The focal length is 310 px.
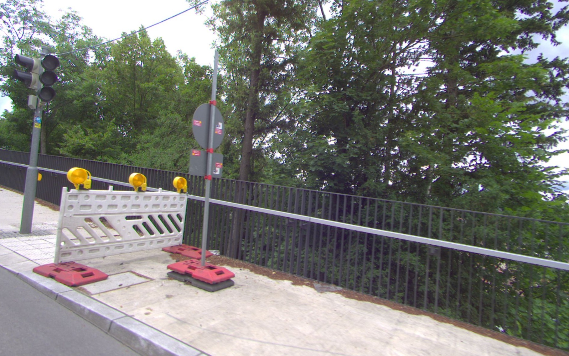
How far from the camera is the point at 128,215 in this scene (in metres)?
4.81

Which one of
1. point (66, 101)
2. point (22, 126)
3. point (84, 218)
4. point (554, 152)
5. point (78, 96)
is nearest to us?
point (84, 218)

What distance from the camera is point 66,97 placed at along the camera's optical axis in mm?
17987

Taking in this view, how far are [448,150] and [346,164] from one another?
4169 mm

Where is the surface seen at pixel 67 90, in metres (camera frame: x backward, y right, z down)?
(-18.00, -12.53, -4.86)

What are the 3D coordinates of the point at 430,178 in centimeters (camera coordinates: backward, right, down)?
(-710, 335, 1)

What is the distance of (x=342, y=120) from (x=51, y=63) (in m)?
5.87

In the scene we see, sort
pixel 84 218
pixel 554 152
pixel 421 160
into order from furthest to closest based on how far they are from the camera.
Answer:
pixel 554 152 → pixel 421 160 → pixel 84 218

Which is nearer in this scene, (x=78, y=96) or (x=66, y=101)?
(x=78, y=96)

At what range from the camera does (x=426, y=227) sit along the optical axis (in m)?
6.68

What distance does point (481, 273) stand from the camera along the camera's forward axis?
6470 millimetres

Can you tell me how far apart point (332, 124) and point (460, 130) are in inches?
162

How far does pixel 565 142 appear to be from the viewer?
897 centimetres

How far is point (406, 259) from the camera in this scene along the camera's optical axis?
601 centimetres

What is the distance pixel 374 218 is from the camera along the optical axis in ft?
21.3

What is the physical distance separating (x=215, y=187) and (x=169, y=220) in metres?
1.31

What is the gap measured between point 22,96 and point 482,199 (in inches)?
1006

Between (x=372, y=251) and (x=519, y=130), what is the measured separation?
188 inches

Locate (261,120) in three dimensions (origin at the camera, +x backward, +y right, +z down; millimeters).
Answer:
(-10273, -751, -1832)

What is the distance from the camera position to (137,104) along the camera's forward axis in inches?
683

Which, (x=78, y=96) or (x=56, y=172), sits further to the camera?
(x=78, y=96)

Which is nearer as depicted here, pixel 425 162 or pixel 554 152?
pixel 425 162

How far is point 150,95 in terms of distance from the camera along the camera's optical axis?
61.3ft
